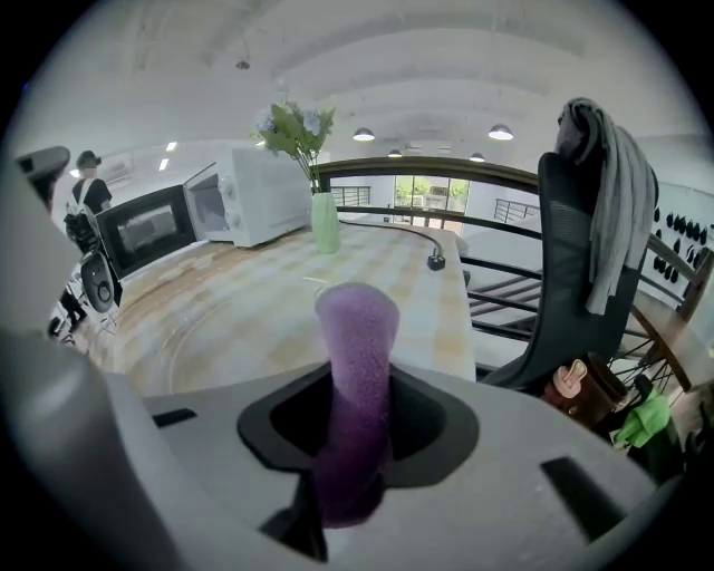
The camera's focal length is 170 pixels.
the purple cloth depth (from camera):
2.8 inches
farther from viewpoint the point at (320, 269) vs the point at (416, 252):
the point at (416, 252)
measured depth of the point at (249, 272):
11.1 inches
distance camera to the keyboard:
not in this picture
